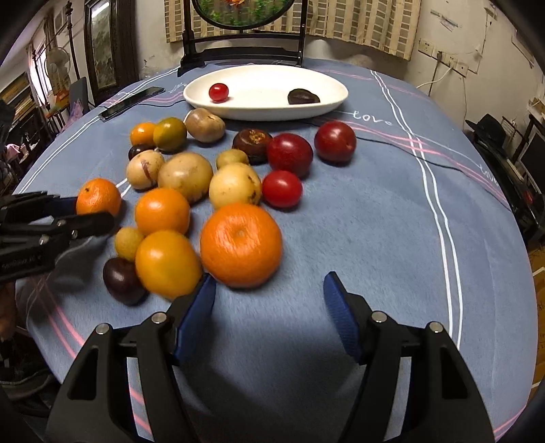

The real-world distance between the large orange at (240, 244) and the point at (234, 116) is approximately 17.6 cm.
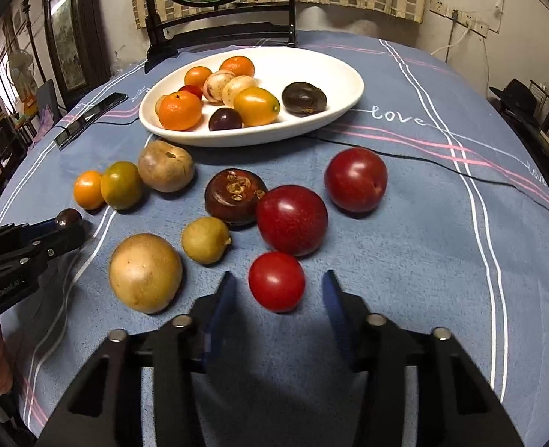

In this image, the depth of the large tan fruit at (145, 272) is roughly 10.0 cm.
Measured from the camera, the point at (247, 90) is 17.5 cm away.
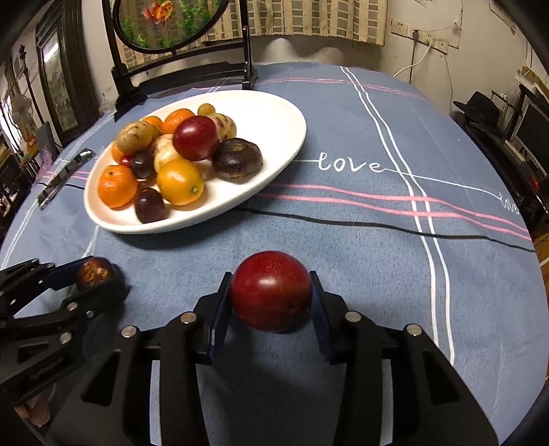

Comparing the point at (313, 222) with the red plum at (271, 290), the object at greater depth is the point at (313, 222).
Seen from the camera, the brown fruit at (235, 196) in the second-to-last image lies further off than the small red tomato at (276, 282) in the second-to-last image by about 3.6 cm.
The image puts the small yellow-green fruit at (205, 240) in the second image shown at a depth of 11.9 cm.
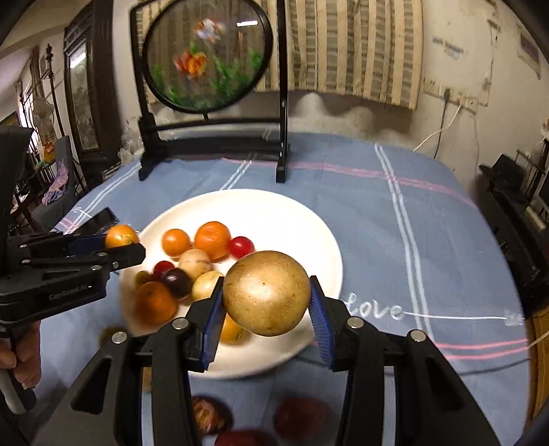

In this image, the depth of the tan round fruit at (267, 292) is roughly 9.3 cm.
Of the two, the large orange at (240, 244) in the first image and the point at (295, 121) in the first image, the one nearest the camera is the large orange at (240, 244) in the first image.
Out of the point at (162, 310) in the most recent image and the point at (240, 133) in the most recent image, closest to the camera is the point at (162, 310) in the most recent image.
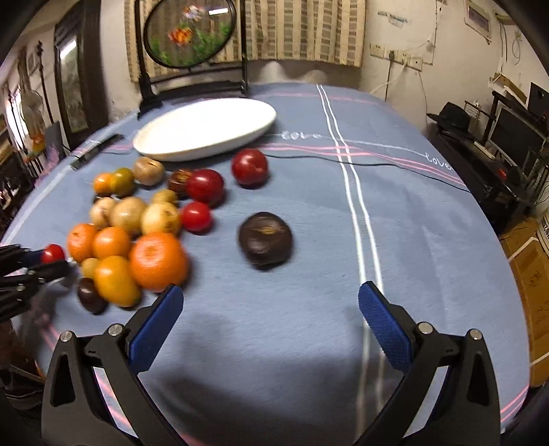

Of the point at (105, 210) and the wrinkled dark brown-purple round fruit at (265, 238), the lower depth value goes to the wrinkled dark brown-purple round fruit at (265, 238).
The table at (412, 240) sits 16.9 cm from the camera.
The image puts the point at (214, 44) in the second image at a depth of 43.6 cm.
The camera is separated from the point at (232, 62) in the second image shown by 22.4 cm.
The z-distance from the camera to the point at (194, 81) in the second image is 23.0 cm.
